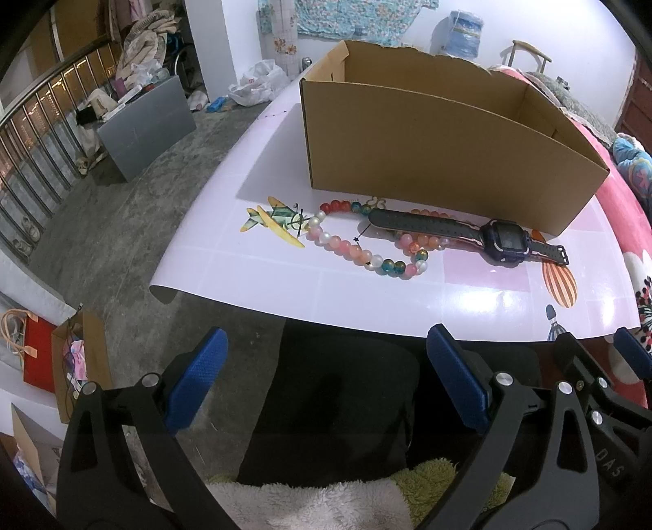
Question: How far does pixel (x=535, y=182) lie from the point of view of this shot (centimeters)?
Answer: about 15.8 cm

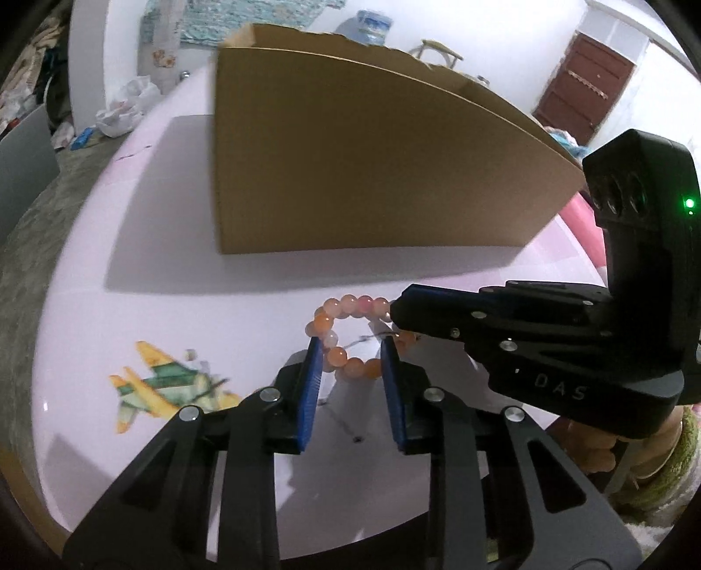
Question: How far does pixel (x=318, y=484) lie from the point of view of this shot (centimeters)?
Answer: about 9.2 cm

